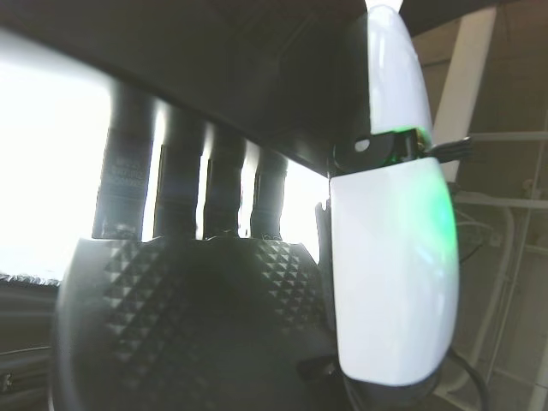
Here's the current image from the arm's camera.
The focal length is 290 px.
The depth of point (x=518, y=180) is 140 cm.
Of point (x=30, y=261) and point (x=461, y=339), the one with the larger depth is point (x=461, y=339).
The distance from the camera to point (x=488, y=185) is 146 cm.
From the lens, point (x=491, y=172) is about 145 cm away.
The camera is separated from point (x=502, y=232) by 144 cm.
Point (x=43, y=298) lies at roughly 32 cm from the camera.
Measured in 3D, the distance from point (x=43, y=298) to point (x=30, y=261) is 5 cm.
